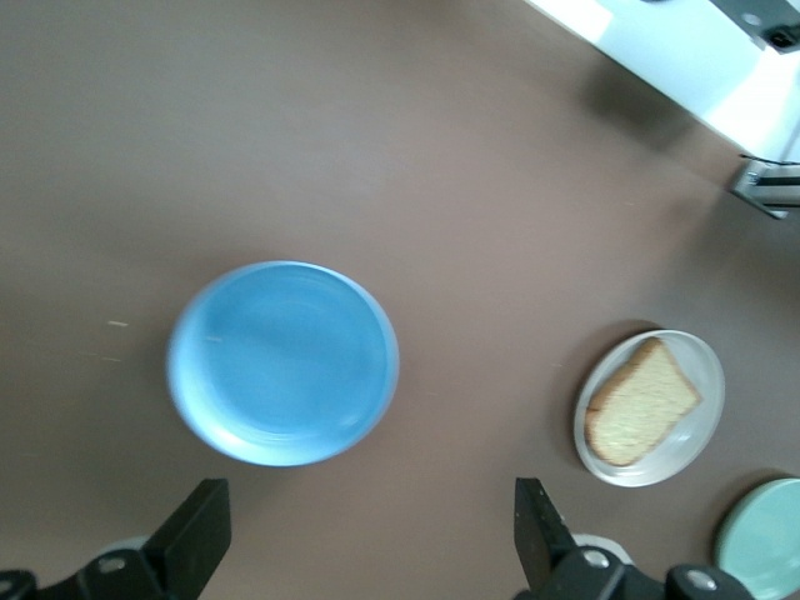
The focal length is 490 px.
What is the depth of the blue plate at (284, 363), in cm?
47.6
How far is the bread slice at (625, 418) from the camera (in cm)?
57.6
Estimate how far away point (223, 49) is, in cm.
39.8
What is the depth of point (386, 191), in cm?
45.8
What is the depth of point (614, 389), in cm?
55.2
